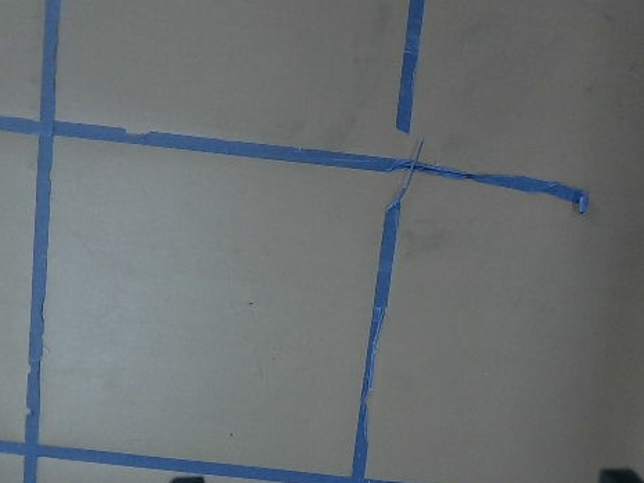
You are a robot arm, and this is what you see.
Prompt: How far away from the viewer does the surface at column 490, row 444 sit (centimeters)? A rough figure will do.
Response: 48cm

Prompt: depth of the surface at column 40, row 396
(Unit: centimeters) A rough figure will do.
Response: 49cm

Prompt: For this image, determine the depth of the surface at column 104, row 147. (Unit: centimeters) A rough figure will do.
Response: 46cm

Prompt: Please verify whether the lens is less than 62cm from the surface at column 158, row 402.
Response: Yes

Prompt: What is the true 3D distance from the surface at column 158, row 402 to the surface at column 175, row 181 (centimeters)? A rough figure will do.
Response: 17cm

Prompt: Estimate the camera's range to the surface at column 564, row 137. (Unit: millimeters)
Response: 440mm

